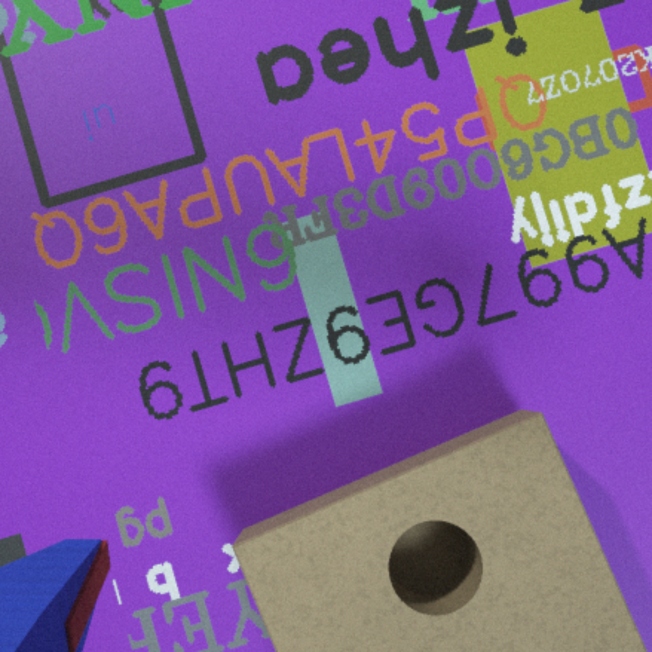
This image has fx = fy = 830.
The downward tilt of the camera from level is 86 degrees.
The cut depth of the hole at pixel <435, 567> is 1.7 cm.
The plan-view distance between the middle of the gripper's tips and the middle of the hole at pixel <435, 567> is 1.4 cm.
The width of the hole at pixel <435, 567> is 2.0 cm.
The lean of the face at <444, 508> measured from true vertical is 90 degrees.
